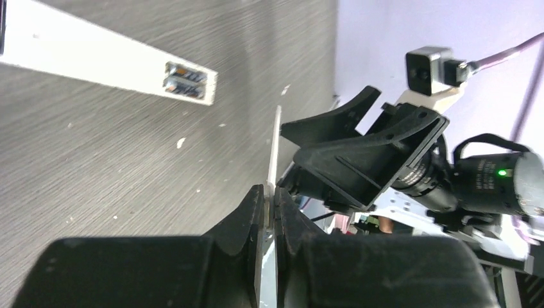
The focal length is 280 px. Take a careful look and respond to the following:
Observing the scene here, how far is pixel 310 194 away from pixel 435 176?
10.79 inches

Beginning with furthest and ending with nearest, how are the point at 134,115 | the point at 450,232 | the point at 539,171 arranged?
the point at 450,232, the point at 539,171, the point at 134,115

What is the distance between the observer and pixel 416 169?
0.28 meters

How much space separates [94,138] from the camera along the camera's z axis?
0.603 feet

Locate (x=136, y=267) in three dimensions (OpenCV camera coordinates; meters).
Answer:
(-0.016, 0.013, 0.032)

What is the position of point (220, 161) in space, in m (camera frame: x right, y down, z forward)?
(-0.060, 0.008, 0.321)

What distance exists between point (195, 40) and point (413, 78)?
21.0 centimetres

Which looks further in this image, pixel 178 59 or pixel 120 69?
pixel 178 59

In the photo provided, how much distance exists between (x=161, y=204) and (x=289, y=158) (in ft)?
0.99

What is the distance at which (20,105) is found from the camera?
0.476 ft

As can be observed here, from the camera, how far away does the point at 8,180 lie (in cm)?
14.7

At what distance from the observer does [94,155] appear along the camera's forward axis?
0.611ft

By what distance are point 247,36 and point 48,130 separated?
22.6 cm

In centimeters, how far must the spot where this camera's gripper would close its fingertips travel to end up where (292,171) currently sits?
38.8

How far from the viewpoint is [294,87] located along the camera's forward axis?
1.563 feet

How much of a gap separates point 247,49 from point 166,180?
0.18m

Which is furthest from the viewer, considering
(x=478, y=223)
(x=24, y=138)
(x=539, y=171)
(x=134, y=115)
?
(x=478, y=223)

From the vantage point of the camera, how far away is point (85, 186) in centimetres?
18.5

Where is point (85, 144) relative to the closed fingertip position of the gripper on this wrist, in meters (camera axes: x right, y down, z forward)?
(-0.119, -0.025, 0.030)

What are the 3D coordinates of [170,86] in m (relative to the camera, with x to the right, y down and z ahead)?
(-0.076, -0.052, 0.208)

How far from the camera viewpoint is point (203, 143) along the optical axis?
28.6cm

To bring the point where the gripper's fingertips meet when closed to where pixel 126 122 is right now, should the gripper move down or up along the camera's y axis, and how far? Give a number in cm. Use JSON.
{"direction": "up", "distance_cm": 4.2}

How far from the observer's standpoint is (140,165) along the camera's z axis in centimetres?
22.2

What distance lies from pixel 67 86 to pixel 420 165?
0.973 ft

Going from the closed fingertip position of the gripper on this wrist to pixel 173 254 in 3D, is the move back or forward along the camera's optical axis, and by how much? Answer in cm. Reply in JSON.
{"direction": "back", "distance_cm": 11.6}

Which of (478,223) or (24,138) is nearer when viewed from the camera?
(24,138)

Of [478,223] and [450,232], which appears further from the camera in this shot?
[450,232]
